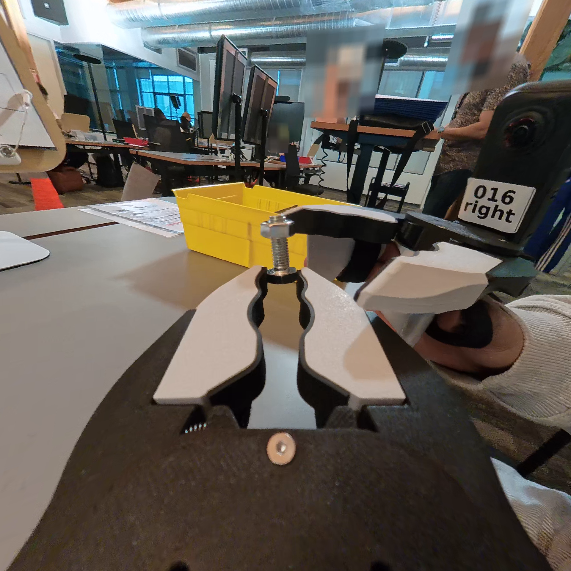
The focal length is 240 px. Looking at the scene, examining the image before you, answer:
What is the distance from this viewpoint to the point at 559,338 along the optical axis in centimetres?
15.7

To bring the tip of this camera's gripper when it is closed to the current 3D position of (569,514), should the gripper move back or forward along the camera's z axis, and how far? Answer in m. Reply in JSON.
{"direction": "forward", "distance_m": 0.064}

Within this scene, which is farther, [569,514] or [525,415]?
[569,514]

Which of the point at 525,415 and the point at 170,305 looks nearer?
the point at 525,415

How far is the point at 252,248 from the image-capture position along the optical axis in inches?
14.73

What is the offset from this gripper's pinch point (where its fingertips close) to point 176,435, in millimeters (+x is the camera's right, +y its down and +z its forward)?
(-24, 44, -88)

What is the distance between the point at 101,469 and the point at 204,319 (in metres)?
0.048

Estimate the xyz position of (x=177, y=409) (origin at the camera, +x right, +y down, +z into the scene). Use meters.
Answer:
(-0.028, 0.032, 0.061)

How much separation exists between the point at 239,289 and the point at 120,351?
0.188 metres

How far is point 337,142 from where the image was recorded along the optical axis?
1.664 meters

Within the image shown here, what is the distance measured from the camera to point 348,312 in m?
0.093

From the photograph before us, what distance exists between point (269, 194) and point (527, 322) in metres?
0.481

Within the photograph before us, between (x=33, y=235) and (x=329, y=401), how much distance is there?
1.910 ft

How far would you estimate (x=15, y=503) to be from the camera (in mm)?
128

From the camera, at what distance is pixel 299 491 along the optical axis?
4.4 cm

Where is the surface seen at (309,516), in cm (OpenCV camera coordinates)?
(0.4, 4.0, 4.1)

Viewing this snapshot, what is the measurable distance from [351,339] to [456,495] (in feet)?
0.143

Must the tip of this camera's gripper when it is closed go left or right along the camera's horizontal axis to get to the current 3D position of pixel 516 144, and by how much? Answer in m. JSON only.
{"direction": "right", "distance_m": 0.136}

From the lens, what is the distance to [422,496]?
0.043 metres

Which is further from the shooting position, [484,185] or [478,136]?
[478,136]

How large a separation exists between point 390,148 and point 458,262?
6.780 ft

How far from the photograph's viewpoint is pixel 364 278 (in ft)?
0.615

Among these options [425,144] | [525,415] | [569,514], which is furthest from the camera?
[425,144]

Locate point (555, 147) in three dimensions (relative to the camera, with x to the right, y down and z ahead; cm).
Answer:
(14.4, -7.3, 12.7)

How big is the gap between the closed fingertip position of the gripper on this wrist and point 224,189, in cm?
41.8

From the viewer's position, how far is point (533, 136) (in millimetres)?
132

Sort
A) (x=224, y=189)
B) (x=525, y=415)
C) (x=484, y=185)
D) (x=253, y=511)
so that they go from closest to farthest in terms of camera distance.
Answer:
(x=253, y=511), (x=484, y=185), (x=525, y=415), (x=224, y=189)
